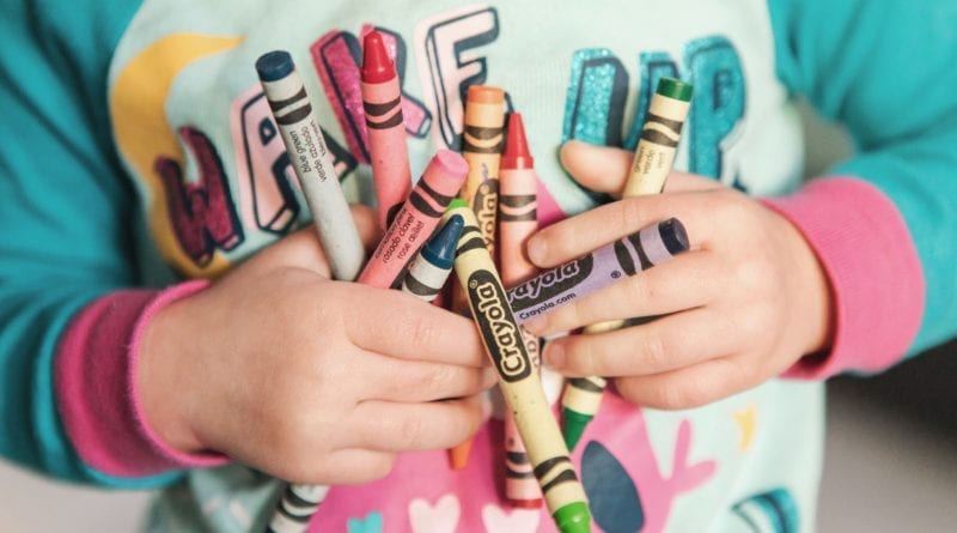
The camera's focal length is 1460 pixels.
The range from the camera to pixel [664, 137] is 35.5cm.
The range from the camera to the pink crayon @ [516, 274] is 36.3cm.
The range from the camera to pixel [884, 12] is 41.3cm.
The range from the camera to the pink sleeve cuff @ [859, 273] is 39.7cm.
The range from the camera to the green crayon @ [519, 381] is 33.5cm.
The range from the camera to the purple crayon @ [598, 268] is 33.9cm.
